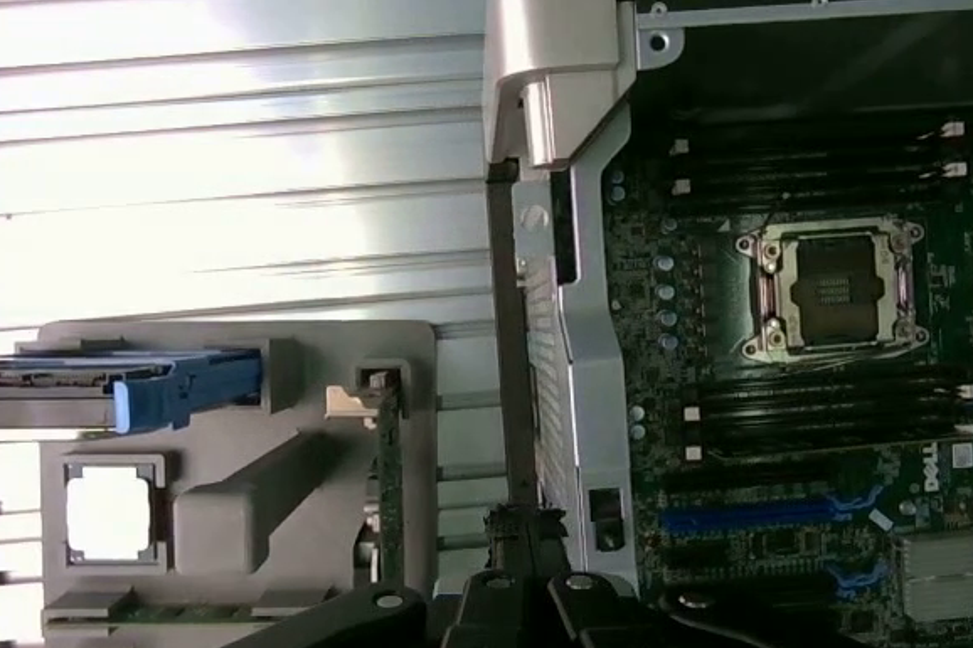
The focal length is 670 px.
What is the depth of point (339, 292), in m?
0.369
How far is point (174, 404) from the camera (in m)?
0.231
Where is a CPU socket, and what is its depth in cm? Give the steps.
Position in the image: (832, 283)
Edge pixels: (754, 295), (910, 285)
Apparent span = √((910 - 754)² + (295 - 285)²) = 156 px
True span ≈ 8.4 cm
Depth = focal length · true span / apparent span = 670 · 8.4 / 156 = 36.1 cm
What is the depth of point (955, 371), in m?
0.349
